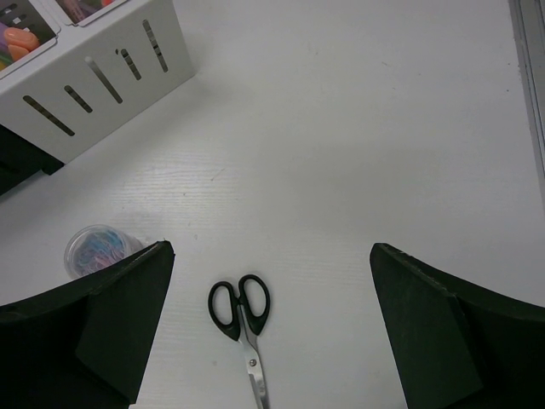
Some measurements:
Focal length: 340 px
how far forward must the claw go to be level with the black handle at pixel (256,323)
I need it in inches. Approx. 2.0 inches.
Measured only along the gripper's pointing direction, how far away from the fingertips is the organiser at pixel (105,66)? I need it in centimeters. About 22.1 centimeters along the axis.
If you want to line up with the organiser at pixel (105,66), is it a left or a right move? Left, I think.
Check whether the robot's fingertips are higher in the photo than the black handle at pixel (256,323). Yes.
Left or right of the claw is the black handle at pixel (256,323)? I'm going with left.
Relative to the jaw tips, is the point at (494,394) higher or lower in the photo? In the photo, the point at (494,394) appears lower than the jaw tips.
